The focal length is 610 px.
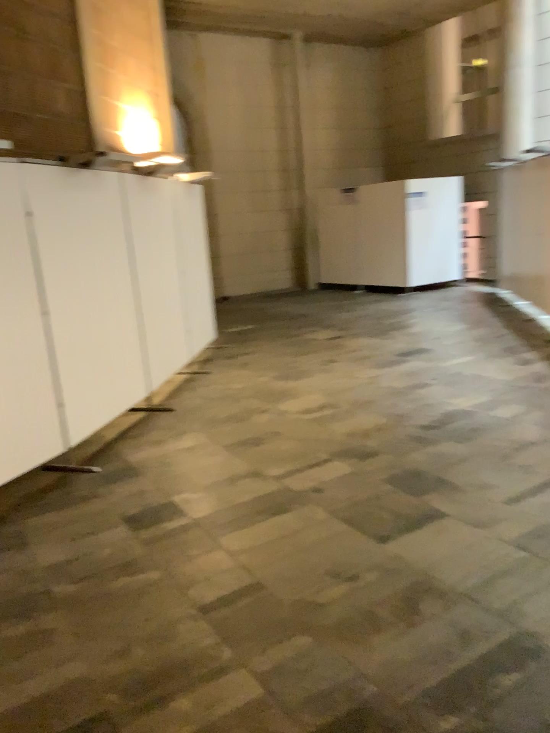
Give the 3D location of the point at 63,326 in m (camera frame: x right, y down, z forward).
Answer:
(-1.38, -0.25, 3.97)

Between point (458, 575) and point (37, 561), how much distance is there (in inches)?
76.7

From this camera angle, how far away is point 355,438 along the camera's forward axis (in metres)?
4.20

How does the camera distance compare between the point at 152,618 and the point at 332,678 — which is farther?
the point at 152,618

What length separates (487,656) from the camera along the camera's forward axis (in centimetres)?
212

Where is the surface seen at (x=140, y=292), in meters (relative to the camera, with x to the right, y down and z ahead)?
(-1.10, -0.59, 4.99)

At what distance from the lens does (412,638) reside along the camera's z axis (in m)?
2.23

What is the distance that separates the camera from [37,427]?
12.4 feet

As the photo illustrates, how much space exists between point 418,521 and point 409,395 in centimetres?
203

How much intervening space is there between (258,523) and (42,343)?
5.80 ft

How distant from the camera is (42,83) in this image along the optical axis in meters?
4.25

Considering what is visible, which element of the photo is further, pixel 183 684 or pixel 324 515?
pixel 324 515

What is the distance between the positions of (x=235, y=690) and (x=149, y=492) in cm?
171

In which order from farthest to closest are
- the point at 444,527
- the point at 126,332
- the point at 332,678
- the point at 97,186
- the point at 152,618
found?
the point at 126,332 > the point at 97,186 > the point at 444,527 > the point at 152,618 > the point at 332,678

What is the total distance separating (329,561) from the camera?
2756 mm

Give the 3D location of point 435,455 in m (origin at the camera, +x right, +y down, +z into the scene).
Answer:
(0.99, 0.57, 3.82)

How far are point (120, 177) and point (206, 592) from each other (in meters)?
3.29

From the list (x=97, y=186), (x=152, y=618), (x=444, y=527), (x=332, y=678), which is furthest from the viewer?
(x=97, y=186)

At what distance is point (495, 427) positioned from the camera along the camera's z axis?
13.8ft

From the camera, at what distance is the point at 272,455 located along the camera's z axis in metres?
4.02

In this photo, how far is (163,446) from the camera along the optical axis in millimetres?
4309

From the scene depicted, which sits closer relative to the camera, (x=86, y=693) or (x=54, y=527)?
(x=86, y=693)

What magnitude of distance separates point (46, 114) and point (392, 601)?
3.87 meters
